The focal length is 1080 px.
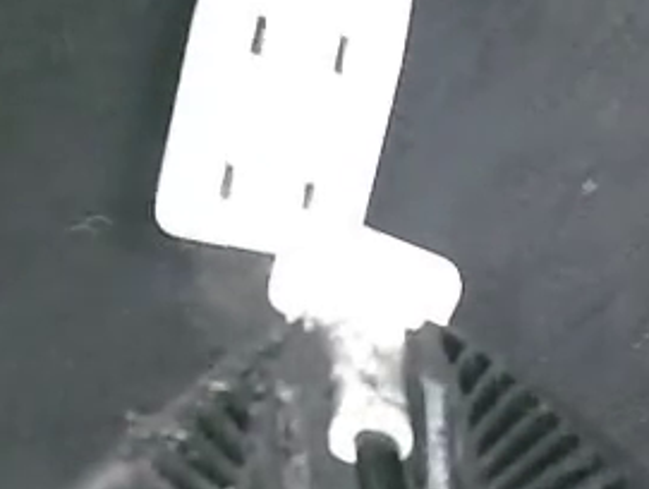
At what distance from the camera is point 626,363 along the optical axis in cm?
19.5

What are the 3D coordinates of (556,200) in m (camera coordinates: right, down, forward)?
(0.040, -0.008, 0.183)

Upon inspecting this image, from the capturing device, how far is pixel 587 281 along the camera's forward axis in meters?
0.189

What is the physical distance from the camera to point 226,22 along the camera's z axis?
0.168 metres

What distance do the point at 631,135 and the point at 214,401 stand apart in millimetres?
97

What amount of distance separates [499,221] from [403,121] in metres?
0.025

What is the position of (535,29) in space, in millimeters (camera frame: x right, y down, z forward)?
(34, -35, 173)

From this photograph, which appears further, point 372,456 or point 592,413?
point 592,413

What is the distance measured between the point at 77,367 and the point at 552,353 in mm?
82

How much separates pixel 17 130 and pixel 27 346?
0.037m

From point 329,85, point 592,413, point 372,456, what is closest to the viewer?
point 372,456

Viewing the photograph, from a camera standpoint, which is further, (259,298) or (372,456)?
(259,298)

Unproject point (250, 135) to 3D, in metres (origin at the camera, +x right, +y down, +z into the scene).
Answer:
(-0.012, -0.017, 0.173)

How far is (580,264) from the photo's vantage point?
0.187m

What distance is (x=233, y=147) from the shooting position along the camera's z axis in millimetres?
173

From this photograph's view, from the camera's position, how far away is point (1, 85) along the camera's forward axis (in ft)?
0.564

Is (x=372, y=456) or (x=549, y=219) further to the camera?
(x=549, y=219)

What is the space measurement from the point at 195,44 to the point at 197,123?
0.012 m

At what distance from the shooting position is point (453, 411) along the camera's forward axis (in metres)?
0.113

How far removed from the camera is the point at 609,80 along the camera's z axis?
177 millimetres

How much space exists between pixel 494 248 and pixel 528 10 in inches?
1.61

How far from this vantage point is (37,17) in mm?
169

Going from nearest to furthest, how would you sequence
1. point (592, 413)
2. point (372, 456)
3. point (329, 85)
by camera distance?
point (372, 456), point (329, 85), point (592, 413)
